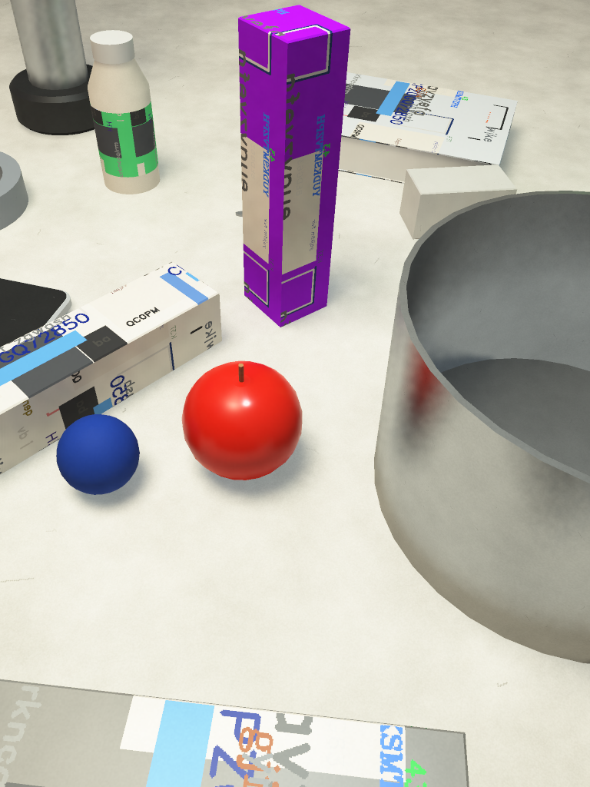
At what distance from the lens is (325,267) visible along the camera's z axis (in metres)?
0.434

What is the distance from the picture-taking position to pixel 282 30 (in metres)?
0.328

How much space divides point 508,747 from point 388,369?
0.163 metres

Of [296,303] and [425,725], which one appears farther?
[296,303]

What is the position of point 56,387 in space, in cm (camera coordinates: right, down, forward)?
(-12.2, -0.3, 34.8)

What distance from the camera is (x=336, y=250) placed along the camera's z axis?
50.7 centimetres

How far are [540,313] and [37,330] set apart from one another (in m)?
0.287

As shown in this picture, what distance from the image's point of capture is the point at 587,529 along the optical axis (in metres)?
0.231

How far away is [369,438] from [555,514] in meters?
0.153

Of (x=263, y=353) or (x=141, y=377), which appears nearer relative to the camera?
(x=141, y=377)

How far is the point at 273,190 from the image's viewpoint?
0.381 metres

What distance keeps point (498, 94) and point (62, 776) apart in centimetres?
74.0

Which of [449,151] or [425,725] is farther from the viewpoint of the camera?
[449,151]

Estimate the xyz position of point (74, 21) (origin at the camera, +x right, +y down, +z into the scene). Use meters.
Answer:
(-0.189, -0.319, 0.584)

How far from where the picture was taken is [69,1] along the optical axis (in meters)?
0.572

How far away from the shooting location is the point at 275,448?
326mm

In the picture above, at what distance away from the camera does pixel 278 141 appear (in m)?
0.357
